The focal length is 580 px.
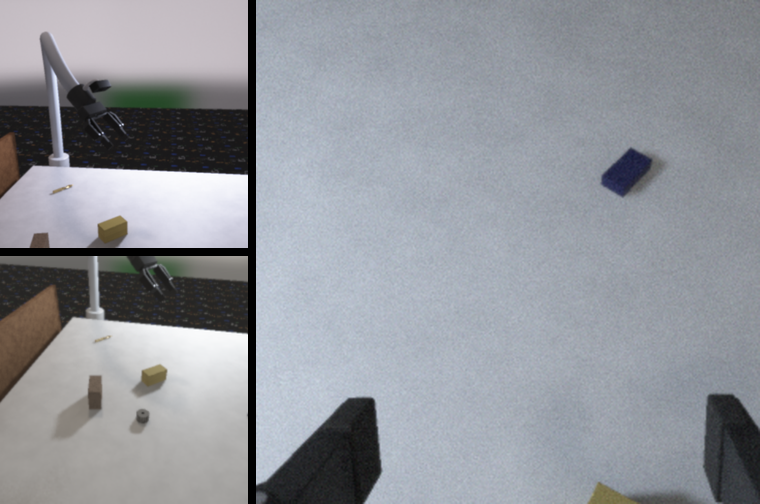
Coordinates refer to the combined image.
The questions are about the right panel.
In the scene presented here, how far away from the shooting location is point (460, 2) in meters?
0.713

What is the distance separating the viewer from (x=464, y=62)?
25.54 inches

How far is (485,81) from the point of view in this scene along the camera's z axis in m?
0.630

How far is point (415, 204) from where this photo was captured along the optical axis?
53.7 centimetres

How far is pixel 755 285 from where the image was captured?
46.9 centimetres

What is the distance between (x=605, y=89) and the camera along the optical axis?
61.8 cm

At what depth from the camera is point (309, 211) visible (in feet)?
1.761

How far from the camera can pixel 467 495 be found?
1.280 ft

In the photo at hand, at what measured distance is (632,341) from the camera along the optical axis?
1.464 feet
